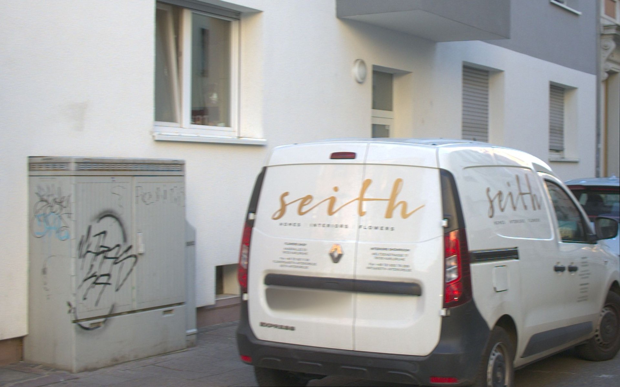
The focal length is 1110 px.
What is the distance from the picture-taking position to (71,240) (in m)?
8.13

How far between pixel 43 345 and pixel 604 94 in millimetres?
15780

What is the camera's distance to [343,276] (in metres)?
6.77

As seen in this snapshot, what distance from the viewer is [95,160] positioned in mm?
8854

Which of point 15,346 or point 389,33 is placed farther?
point 389,33

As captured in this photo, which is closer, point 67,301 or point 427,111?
point 67,301

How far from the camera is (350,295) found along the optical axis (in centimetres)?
664

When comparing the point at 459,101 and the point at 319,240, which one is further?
the point at 459,101

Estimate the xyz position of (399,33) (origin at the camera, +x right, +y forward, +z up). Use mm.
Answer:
(1123, 13610, 1908)

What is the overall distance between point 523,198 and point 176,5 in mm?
4207

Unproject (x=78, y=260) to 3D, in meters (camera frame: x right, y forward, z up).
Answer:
(-1.66, 8.04, -0.51)

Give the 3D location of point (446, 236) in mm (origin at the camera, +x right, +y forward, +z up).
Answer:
(819, 6529, -276)

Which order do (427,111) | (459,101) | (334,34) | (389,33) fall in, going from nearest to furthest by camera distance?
(334,34), (389,33), (427,111), (459,101)

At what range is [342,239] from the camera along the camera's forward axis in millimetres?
6762

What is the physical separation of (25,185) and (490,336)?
3.67m

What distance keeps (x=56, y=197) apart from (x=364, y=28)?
566cm

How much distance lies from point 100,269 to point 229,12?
11.9ft

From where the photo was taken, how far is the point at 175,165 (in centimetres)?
905

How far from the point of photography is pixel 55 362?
818 centimetres

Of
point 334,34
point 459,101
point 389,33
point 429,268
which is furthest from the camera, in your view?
point 459,101

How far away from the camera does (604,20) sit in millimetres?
21589

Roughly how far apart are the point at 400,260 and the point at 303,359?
0.88 m

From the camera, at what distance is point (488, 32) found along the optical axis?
44.3 feet
